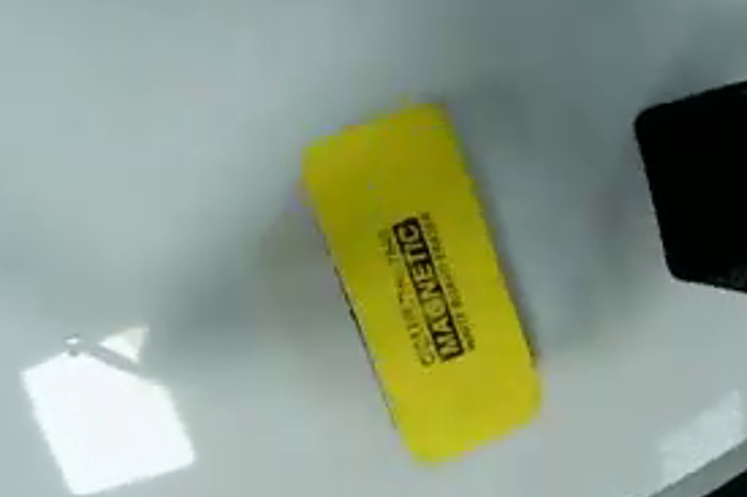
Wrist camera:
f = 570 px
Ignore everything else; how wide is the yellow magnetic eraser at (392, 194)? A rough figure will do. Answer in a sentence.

It's about 5 cm across.

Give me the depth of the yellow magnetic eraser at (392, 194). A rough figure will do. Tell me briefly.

17 cm, roughly.

